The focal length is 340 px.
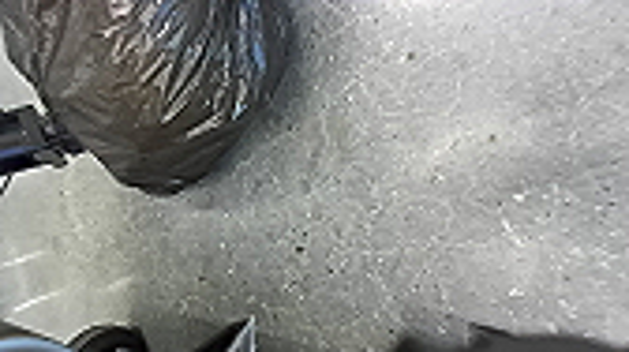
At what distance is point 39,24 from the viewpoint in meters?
0.297

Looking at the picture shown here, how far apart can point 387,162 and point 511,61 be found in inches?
5.00

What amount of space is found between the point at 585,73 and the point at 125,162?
406mm

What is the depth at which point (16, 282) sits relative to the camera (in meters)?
1.028

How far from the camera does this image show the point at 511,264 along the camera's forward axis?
0.893 ft

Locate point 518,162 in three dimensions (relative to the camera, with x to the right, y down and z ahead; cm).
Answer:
(15.9, -1.0, 26.2)

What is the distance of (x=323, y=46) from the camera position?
343 millimetres

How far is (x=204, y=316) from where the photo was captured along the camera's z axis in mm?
513

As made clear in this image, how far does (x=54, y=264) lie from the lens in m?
0.831

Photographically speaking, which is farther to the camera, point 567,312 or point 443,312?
point 443,312

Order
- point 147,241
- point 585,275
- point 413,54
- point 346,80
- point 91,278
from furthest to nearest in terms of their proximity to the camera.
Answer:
point 91,278, point 147,241, point 346,80, point 413,54, point 585,275

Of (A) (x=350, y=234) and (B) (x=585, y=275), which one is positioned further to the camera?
(A) (x=350, y=234)

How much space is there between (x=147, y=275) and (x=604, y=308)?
61.2 centimetres

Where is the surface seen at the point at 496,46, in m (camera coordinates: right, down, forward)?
(0.141, -0.100, 0.261)

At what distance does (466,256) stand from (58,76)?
15.61 inches

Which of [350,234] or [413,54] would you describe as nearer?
[413,54]

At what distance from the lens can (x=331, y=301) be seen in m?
0.377

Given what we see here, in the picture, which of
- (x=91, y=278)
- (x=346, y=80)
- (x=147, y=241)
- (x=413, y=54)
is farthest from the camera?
(x=91, y=278)

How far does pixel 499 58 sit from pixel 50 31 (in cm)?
37.6

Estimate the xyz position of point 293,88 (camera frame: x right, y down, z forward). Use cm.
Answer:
(-2.2, -9.6, 37.0)

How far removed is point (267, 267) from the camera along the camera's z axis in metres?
0.425

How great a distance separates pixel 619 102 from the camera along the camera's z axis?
0.736 ft

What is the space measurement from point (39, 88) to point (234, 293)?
32.5 centimetres
